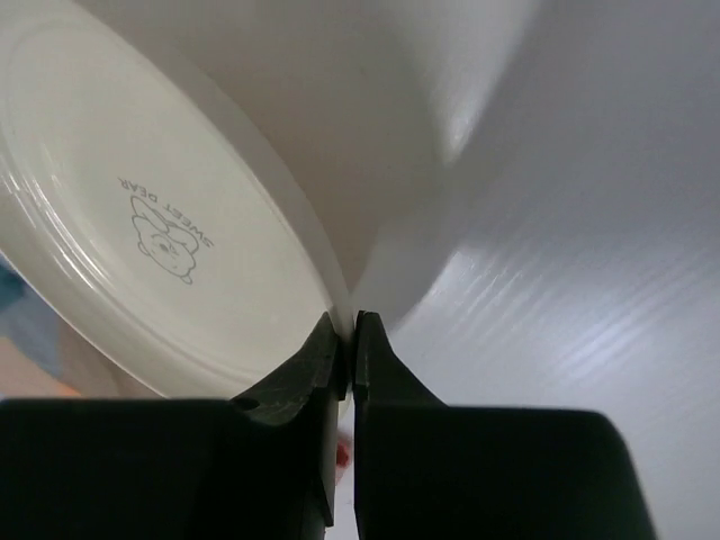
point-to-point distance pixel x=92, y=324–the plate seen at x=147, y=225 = 7.6 cm
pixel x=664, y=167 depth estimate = 12.3 cm
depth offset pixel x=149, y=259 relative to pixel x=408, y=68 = 5.0 cm
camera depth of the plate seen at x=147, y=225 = 17.3 cm
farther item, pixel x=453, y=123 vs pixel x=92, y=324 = Pixel x=92, y=324
